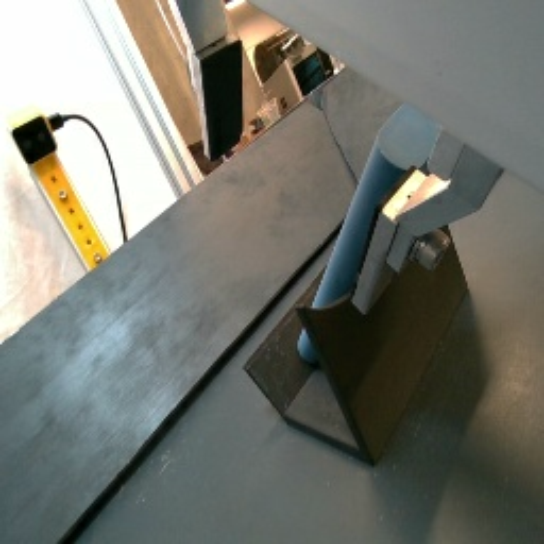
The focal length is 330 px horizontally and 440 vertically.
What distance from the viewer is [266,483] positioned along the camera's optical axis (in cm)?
20.5

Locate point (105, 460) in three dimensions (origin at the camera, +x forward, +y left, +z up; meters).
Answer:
(0.316, 0.154, -0.134)

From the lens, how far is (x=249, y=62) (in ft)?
10.671

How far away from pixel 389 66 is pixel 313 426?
16.3cm

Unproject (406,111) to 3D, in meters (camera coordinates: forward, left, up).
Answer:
(0.138, -0.059, 0.051)

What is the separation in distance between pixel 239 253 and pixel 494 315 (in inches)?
11.97

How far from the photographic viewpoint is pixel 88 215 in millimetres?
487

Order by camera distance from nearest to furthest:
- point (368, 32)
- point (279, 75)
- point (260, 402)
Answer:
point (368, 32) < point (260, 402) < point (279, 75)

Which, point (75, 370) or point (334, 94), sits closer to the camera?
point (75, 370)

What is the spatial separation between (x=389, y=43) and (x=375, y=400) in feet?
0.426

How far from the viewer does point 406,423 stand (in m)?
0.174

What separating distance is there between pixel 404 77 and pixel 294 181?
0.437 metres

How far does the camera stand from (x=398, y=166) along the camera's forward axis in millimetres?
124

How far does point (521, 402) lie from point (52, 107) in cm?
61.2

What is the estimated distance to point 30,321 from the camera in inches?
15.45

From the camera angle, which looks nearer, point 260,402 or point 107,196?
point 260,402

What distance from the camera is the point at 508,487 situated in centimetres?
12.6

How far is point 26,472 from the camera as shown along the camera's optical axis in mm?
311

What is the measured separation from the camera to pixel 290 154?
0.548m

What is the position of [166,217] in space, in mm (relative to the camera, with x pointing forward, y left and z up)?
(476, 142, 61)

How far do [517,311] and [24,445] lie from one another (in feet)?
1.368

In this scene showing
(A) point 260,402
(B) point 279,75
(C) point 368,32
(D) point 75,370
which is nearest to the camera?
(C) point 368,32

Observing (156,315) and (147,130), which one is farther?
(147,130)
